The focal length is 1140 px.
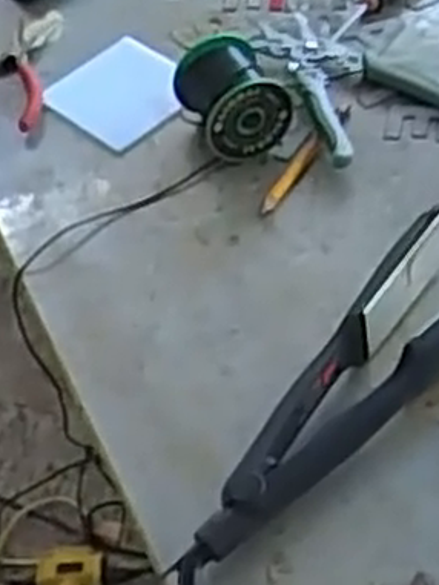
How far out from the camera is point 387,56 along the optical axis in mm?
953

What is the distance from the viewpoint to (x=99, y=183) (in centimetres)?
88.9

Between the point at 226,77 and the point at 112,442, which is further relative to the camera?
the point at 226,77

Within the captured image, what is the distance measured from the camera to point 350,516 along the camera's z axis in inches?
26.43

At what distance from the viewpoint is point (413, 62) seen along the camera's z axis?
94.7 cm

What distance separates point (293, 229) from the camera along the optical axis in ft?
2.735

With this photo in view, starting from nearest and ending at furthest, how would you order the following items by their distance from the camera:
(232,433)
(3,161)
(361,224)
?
(232,433), (361,224), (3,161)

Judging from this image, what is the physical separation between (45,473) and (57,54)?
777mm

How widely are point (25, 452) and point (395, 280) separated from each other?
3.460ft

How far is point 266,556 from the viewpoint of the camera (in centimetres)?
65.7

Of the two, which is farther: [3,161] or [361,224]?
[3,161]

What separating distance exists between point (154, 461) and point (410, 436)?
0.160m

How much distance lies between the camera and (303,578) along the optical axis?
644 millimetres

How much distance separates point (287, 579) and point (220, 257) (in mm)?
268

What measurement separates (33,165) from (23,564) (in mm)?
767

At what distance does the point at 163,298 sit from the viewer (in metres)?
0.810

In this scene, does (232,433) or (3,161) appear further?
(3,161)

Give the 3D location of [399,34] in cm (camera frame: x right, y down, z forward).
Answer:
(15.5, -22.1, 97.4)

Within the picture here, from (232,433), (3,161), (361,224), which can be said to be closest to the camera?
(232,433)

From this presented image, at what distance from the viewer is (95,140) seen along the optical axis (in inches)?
36.47

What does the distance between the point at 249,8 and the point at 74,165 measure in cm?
23.9

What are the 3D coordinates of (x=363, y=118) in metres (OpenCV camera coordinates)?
(0.115, -0.139, 0.909)

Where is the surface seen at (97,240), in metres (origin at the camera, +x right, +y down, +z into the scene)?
(-0.089, -0.038, 0.847)
